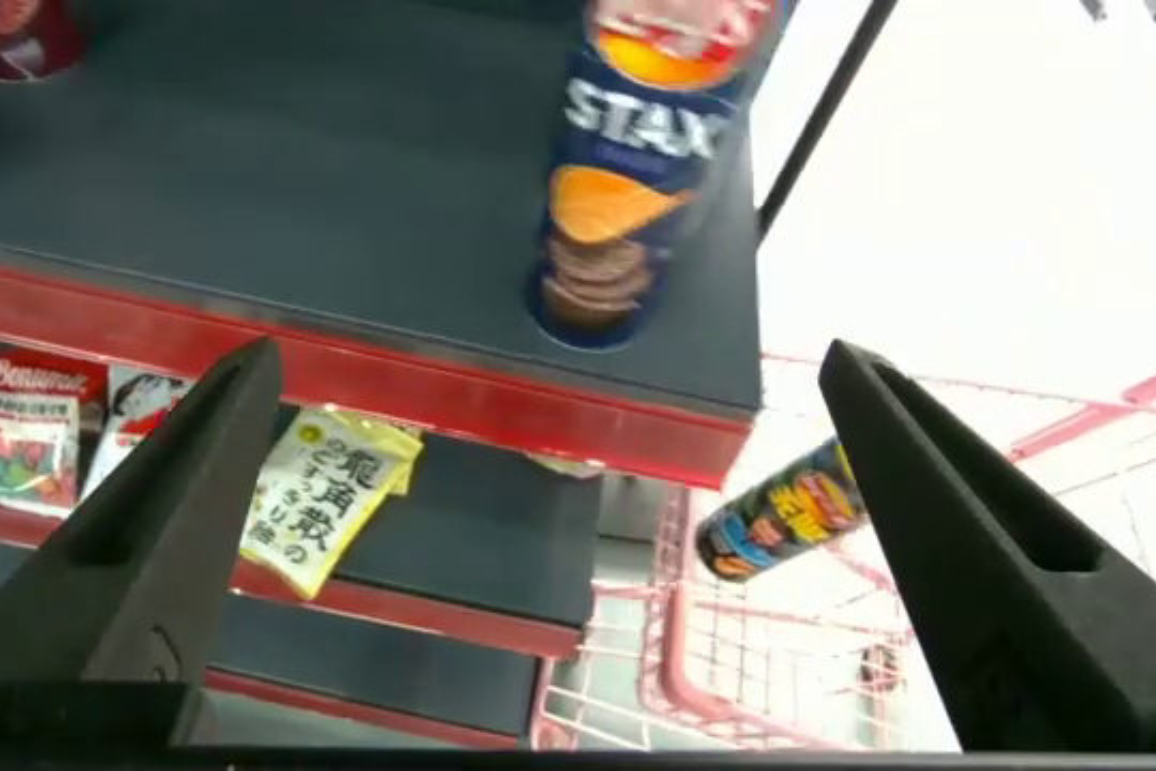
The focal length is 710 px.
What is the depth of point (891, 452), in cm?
10.0
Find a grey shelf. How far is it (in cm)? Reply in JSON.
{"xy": [283, 172], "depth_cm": 38.3}
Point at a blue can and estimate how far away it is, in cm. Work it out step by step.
Pixel: (639, 172)
Edges: (563, 123), (703, 184)
Size in pixels = √((703 - 563)² + (184 - 123)²) = 153 px
True size ≈ 5.4 cm
Distance from the camera = focal length · true size / size in pixels = 710 · 5.4 / 153 = 25.1 cm
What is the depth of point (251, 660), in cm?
102.0
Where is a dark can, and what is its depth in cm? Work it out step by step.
Pixel: (786, 515)
Edges: (759, 484), (802, 553)
Size in pixels = √((802 - 759)² + (553 - 484)²) = 81 px
True size ≈ 6.1 cm
Distance from the camera = focal length · true size / size in pixels = 710 · 6.1 / 81 = 53.5 cm
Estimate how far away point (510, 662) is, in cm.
104.5
